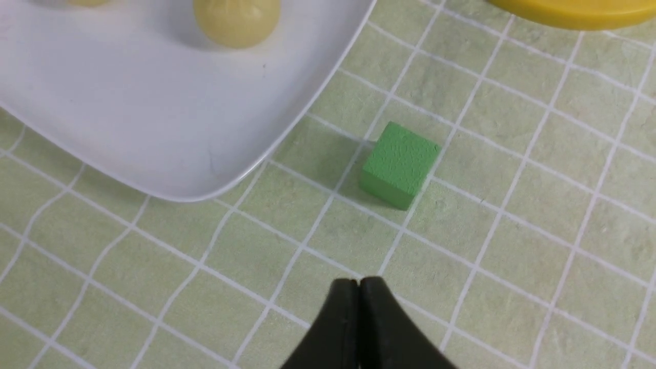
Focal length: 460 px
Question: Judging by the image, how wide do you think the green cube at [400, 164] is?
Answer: 0.034 m

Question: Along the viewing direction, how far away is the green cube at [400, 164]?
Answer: 0.262 m

